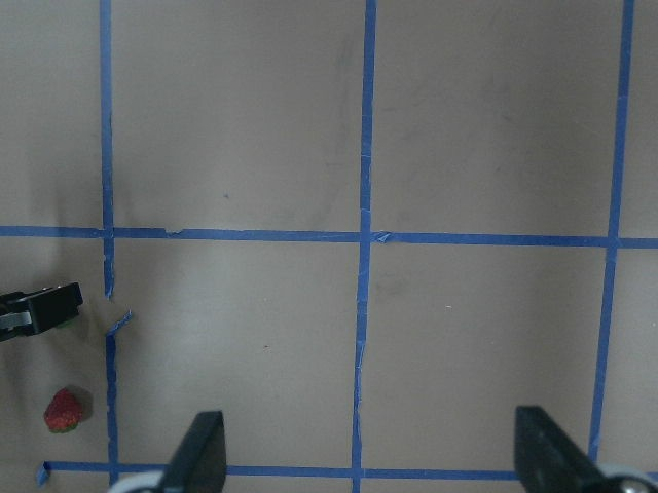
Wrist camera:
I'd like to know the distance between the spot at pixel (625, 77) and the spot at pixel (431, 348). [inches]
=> About 12in
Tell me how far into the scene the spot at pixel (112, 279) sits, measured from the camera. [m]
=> About 0.46m
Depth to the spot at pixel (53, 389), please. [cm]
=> About 47cm
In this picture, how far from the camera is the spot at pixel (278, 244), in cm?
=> About 46cm
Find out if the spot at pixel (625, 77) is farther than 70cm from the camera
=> No
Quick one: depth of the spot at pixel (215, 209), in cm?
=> About 45cm
